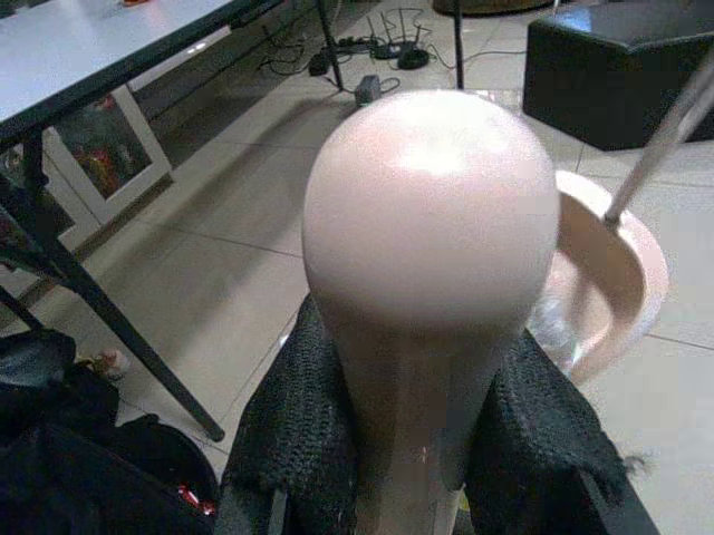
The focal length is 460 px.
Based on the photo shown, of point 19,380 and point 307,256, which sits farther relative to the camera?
point 19,380

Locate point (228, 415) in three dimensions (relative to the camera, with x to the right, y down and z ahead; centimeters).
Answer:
(-26.5, 29.5, 90.6)

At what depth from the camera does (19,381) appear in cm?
86.6

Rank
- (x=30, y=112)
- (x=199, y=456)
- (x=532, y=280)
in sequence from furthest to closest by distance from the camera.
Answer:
(x=199, y=456) > (x=30, y=112) > (x=532, y=280)

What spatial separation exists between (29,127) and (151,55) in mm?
179

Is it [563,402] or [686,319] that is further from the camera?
[686,319]

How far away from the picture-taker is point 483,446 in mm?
65

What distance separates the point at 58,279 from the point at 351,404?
0.736 meters

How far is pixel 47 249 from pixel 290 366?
2.201 ft

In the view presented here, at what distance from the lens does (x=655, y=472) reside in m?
0.703

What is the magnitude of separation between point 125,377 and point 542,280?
3.769ft

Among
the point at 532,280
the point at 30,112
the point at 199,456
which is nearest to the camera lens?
the point at 532,280

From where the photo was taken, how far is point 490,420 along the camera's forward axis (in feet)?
0.209

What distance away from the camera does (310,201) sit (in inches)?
2.39

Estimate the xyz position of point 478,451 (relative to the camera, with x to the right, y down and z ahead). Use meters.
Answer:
(0.017, 0.027, 0.067)

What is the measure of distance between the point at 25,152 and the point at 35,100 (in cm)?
13.9

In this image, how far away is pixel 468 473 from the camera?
0.072 m

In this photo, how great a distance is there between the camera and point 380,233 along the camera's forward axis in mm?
55

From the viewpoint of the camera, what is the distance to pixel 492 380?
0.205 ft

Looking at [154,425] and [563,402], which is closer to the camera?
[563,402]

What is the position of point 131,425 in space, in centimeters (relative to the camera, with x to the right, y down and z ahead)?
(-43.7, 29.9, 85.9)

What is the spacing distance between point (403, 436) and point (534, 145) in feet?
0.148

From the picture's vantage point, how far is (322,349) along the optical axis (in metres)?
0.066
